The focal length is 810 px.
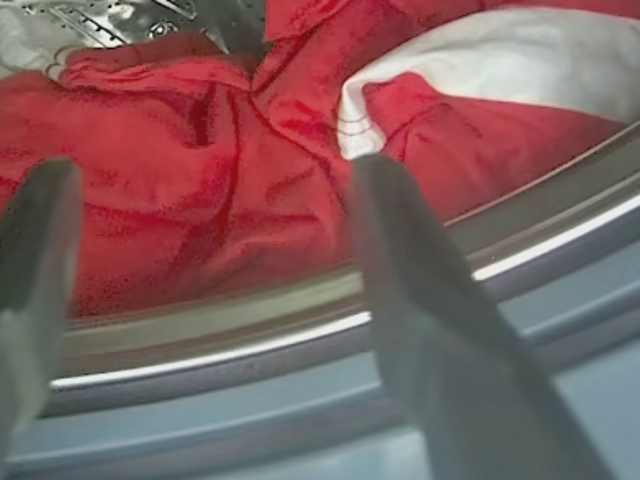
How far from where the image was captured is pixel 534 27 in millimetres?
302

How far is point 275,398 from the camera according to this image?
229mm

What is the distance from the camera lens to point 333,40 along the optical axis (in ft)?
1.084

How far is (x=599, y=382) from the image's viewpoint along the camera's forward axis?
0.226 m

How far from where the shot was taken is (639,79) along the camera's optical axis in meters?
0.289

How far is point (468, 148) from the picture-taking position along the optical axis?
0.987 feet

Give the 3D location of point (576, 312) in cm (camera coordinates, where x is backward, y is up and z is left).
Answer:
(-24.0, -1.9, -7.1)

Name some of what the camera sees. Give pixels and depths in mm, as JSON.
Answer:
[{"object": "soft red-and-white fabric clothes", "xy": [449, 9], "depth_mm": 340}]

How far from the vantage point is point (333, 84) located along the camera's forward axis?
32.8 cm

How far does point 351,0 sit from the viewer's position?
33.9cm

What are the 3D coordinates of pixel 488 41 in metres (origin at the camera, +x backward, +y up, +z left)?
(-0.306, 0.075, -0.063)

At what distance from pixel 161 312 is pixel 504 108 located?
0.145 m
